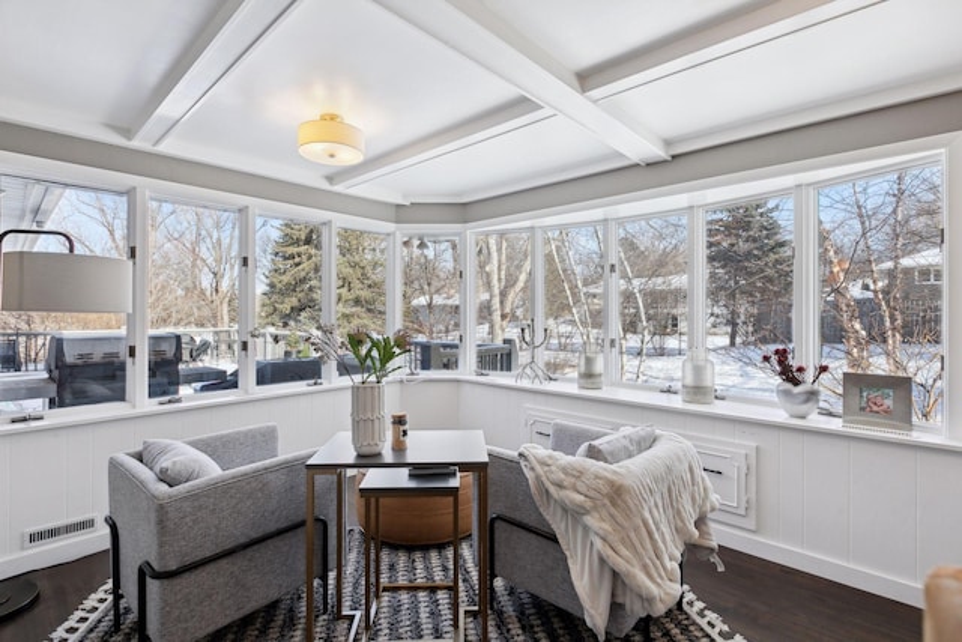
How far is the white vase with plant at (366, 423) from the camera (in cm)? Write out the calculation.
Endpoints: (367, 381), (369, 456)
Physical span: about 32.5 cm
Span in the image = sqrt((369 - 367)^2 + (456 - 381)^2) = 75 px
Focal length: about 470 px
Depth = focal length * physical span / span in the image = 470 * 32.5 / 75 = 203.7 cm
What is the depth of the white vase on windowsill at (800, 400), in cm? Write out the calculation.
Endpoints: (776, 395), (820, 395)
Physical span: about 25.8 cm
Span in the image = 820 - 776 = 44 px
Depth = focal length * physical span / span in the image = 470 * 25.8 / 44 = 275.6 cm
